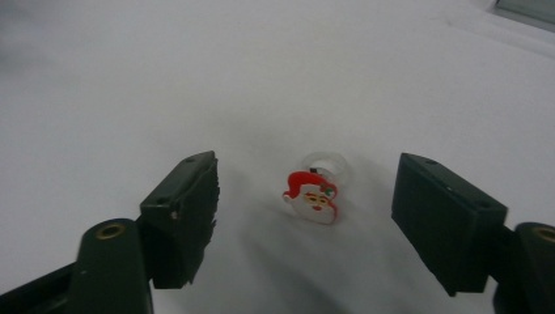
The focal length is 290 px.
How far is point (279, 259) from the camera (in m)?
0.12
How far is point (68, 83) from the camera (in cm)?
17.6
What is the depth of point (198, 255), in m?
0.08
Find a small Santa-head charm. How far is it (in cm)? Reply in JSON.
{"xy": [310, 194], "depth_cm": 11.1}
